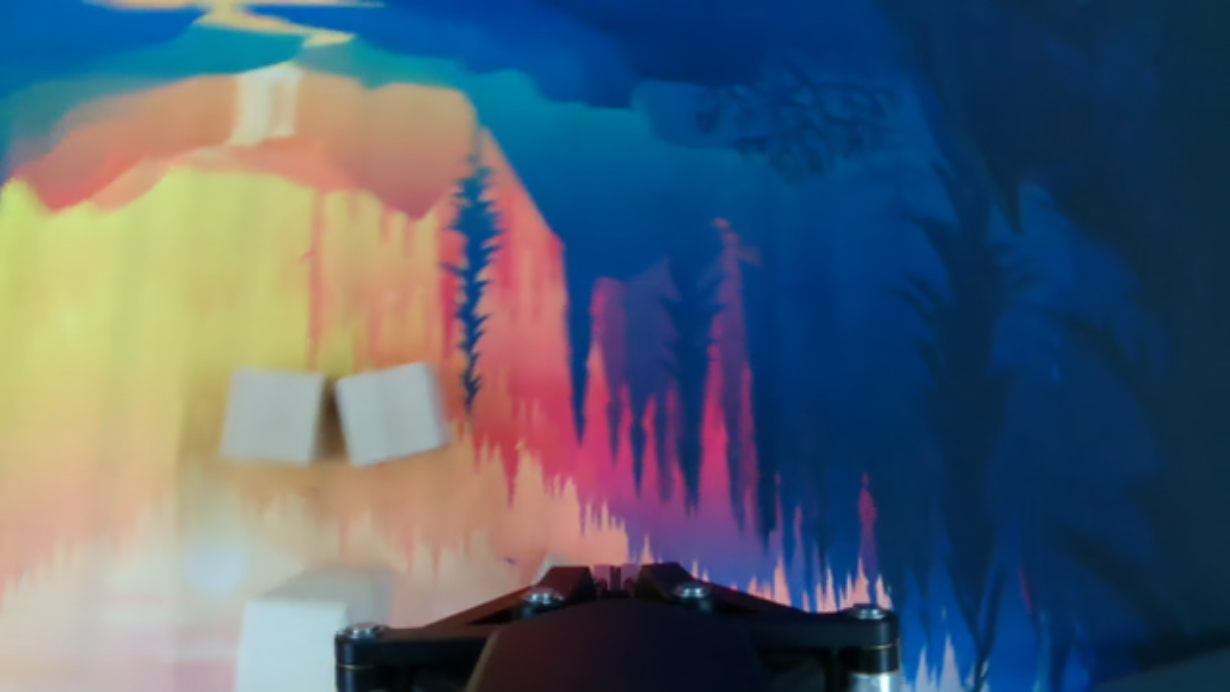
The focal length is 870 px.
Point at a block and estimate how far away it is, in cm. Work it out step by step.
Location: (391, 400)
Endpoints: (343, 424), (443, 403)
Apparent size = √((443 - 343)² + (424 - 403)²) = 102 px
Physical size ≈ 3.4 cm
Depth = focal length × physical size / apparent size = 870 × 3.4 / 102 = 29.0 cm
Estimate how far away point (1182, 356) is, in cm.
34.5
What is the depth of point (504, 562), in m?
0.33
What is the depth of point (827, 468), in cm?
33.4
